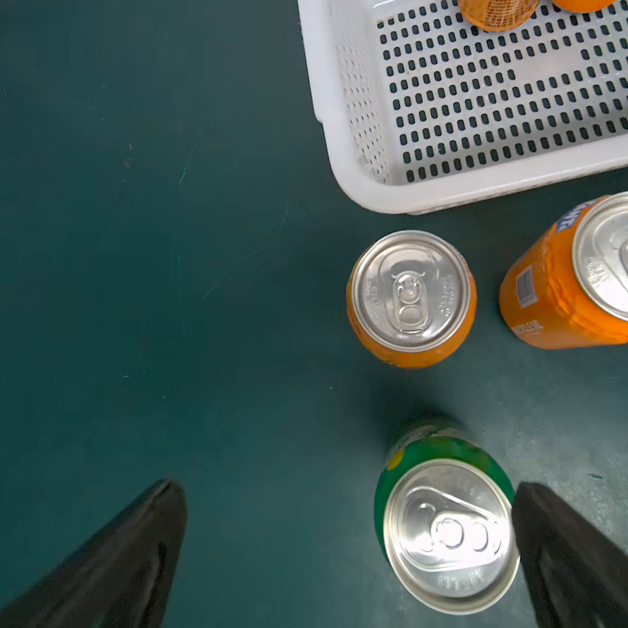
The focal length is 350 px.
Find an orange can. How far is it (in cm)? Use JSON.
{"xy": [610, 280], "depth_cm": 14.8}
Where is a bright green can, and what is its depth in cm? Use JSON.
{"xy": [443, 491], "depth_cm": 14.4}
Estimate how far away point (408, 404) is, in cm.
26.2
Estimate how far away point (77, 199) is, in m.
0.347
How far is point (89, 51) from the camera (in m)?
0.376
